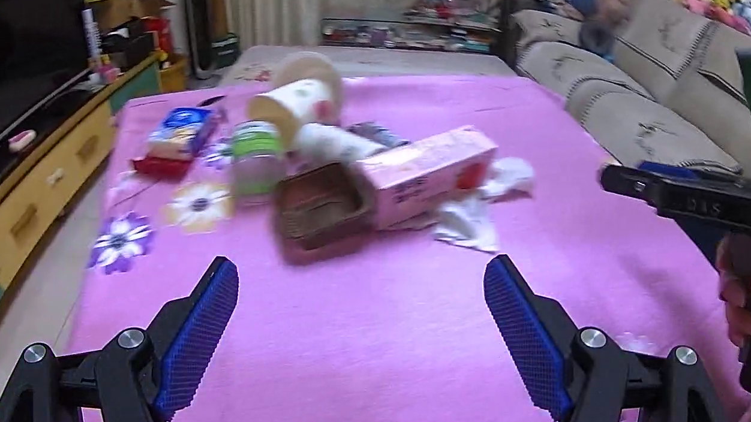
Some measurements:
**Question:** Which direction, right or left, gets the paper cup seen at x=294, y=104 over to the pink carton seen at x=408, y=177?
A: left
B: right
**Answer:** B

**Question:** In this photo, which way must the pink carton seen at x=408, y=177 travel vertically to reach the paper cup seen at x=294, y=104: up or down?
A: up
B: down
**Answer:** A

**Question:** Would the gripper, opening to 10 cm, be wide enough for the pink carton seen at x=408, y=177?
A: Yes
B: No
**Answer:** A

